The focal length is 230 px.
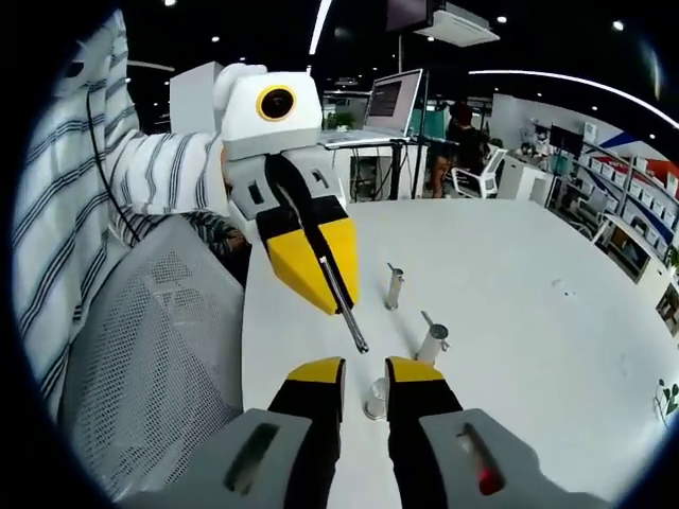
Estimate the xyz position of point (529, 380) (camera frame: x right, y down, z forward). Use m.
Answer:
(0.226, 0.154, 0.190)

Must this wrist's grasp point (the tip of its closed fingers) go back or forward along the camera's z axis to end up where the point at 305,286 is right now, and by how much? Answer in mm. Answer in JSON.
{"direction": "back", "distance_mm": 19}

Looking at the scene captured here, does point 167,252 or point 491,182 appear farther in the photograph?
point 491,182

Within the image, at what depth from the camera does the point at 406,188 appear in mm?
2076

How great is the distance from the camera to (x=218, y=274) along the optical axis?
11.44 inches

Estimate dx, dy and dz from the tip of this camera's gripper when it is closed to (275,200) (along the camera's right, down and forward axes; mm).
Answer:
(-51, -97, 1)

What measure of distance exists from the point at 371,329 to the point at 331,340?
5.3cm

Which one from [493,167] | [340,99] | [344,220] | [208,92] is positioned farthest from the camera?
[340,99]

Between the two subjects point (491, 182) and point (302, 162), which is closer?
point (302, 162)

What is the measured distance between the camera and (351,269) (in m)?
0.115

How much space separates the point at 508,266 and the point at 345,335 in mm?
361

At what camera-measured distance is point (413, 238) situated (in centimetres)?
46.4

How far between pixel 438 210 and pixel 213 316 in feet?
1.938

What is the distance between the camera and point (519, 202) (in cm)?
76.8

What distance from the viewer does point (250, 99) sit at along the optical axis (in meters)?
0.107

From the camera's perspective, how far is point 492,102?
3756 mm

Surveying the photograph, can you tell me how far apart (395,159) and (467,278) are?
0.635m

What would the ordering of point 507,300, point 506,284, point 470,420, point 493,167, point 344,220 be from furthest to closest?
point 493,167 > point 506,284 > point 507,300 > point 344,220 > point 470,420

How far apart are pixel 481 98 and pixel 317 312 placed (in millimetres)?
6445

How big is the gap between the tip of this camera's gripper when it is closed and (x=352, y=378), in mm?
116

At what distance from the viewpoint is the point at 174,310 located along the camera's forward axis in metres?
0.195

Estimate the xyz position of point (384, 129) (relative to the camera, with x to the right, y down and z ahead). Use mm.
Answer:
(108, -454, 687)

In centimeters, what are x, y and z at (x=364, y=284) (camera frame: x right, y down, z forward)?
(1.7, 3.8, 34.6)

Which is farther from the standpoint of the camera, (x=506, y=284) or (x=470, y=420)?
(x=506, y=284)

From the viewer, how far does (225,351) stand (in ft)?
0.796

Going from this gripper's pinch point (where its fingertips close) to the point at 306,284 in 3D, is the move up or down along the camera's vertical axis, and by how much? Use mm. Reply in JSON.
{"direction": "up", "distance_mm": 50}

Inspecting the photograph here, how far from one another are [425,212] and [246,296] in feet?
1.587
